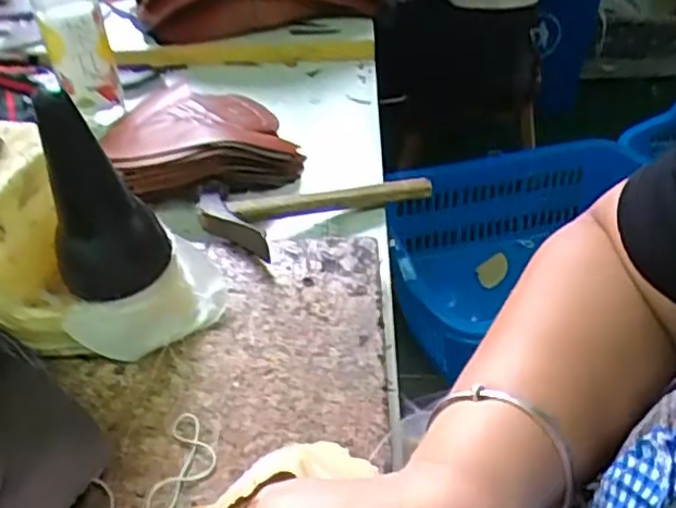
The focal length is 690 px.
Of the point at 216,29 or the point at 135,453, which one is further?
the point at 216,29

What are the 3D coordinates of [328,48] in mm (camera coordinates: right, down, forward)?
(-12, -254, 852)

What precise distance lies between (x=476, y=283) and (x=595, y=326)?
922mm

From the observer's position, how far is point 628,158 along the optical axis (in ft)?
4.13

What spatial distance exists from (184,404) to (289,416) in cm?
6.8

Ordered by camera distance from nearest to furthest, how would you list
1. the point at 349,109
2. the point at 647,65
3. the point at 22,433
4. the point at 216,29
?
the point at 22,433, the point at 349,109, the point at 216,29, the point at 647,65

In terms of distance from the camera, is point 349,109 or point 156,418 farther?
point 349,109

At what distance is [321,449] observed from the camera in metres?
0.40

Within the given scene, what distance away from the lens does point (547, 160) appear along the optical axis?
1231 millimetres

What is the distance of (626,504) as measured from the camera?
0.776ft

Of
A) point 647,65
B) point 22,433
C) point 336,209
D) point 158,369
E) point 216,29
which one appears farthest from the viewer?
point 647,65

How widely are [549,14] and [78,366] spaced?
1222 mm

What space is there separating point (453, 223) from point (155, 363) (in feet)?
3.00

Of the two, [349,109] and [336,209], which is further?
[349,109]

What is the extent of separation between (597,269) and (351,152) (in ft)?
2.03

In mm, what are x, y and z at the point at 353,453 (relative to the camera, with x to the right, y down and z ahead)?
(9, 117, 404)

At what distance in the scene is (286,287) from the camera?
0.51 metres

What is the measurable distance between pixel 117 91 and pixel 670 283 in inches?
24.35

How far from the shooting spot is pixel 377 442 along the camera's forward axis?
0.41 meters

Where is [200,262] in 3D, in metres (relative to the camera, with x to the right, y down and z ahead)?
(-0.104, 0.007, 0.520)

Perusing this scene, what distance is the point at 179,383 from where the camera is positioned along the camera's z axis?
44.8 centimetres

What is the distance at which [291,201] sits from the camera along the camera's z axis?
597 millimetres

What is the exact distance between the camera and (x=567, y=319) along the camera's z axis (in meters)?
0.32
